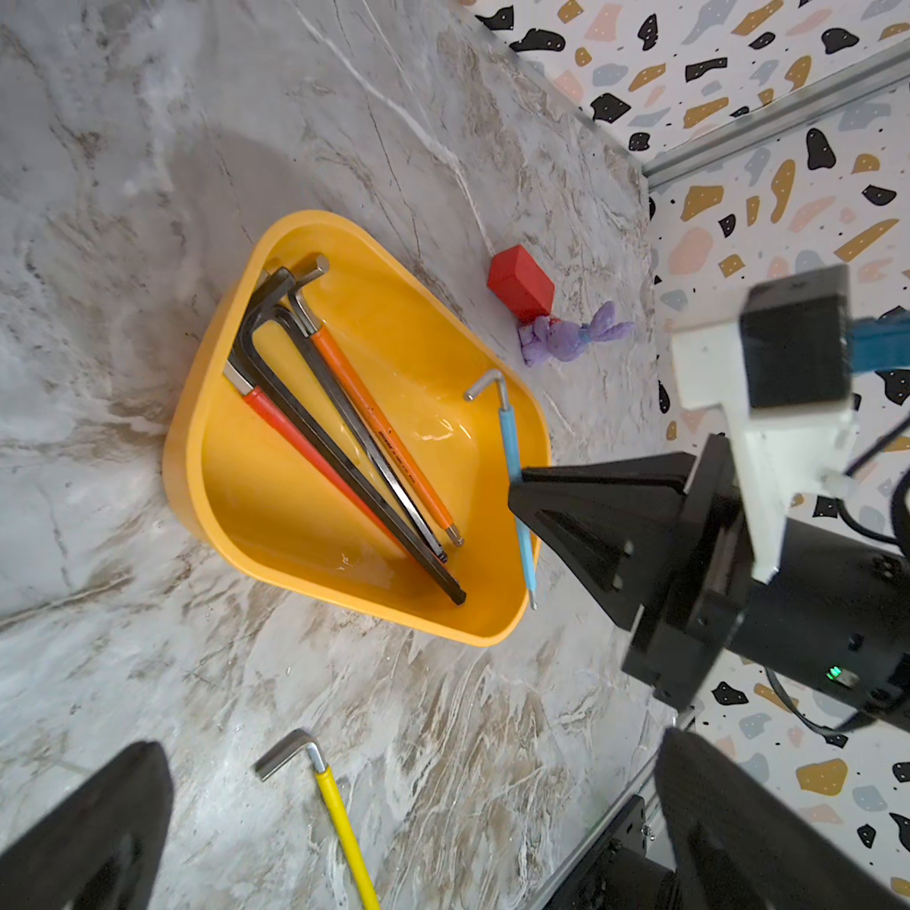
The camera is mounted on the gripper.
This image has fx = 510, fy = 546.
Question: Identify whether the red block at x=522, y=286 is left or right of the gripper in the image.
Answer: Going by the photo, right.

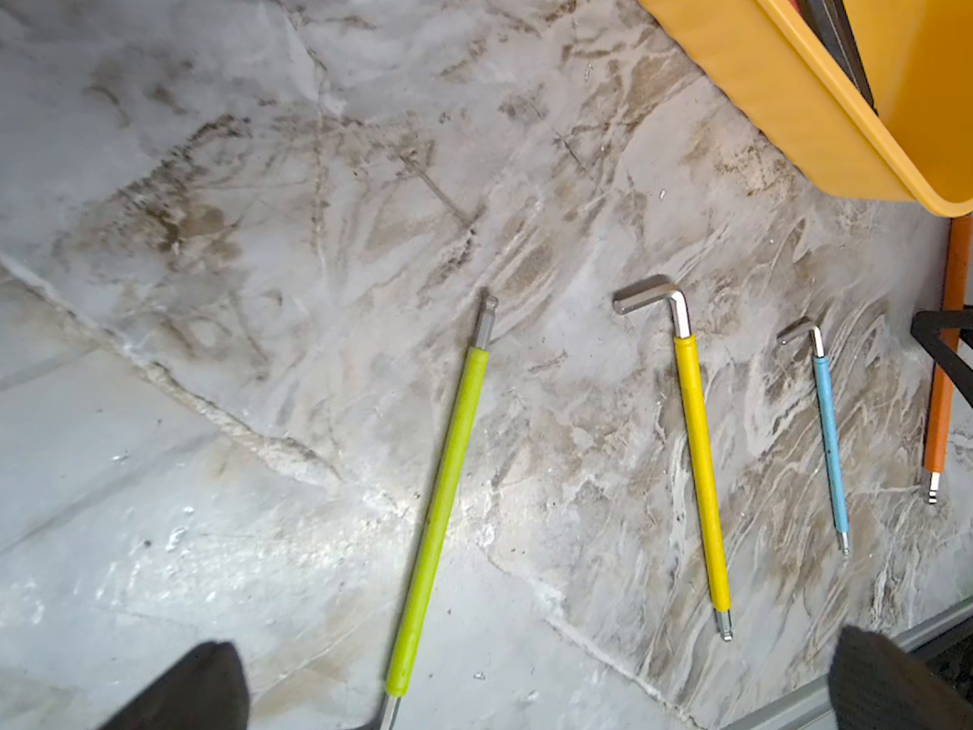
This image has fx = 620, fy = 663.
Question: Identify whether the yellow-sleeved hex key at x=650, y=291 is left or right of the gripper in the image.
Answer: Going by the photo, right.

